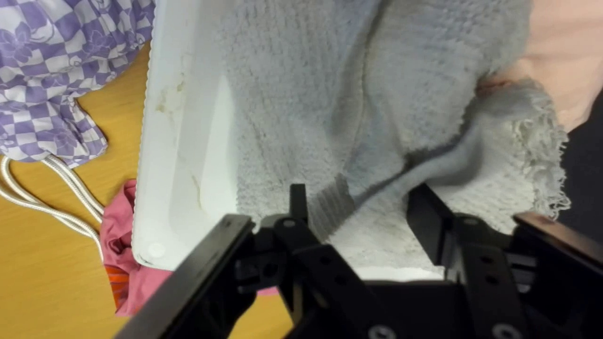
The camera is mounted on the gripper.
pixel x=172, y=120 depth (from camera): 8.7 inches
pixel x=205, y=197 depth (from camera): 9.6 inches
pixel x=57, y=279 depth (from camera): 17.1 inches
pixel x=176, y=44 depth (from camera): 8.0 inches
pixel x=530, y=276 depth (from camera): 4.3 inches
